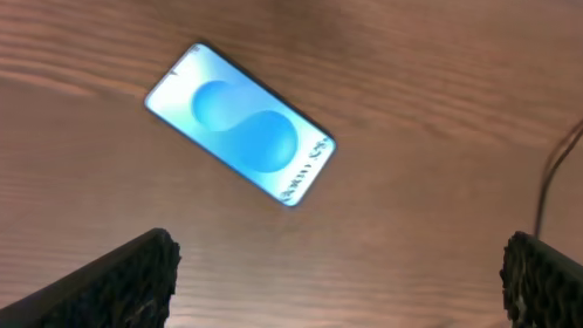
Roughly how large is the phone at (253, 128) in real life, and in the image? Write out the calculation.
True size: about 15.5 cm
Opposite edges: (170, 70), (317, 174)
Size in the image = sqrt((317 - 170)^2 + (174 - 70)^2) = 180 px
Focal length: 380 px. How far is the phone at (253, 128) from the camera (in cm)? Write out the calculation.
Depth = focal length * true size / size in the image = 380 * 15.5 / 180 = 32.7 cm
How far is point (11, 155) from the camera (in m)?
0.282
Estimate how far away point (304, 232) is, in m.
0.341
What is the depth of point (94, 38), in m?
0.313
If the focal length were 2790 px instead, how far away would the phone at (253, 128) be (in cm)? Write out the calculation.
Depth = focal length * true size / size in the image = 2790 * 15.5 / 180 = 240.2 cm
